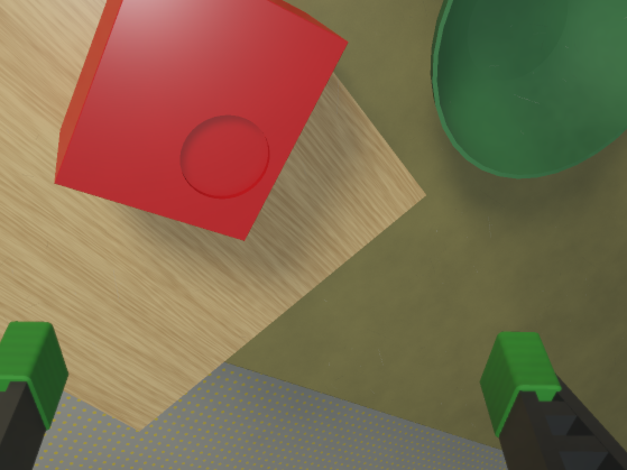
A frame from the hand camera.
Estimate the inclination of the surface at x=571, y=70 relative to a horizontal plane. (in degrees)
37

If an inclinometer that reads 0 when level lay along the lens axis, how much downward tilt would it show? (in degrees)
54

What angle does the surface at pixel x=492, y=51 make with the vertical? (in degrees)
90

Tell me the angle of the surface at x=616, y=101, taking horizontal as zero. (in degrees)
61

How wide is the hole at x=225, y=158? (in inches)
2.0

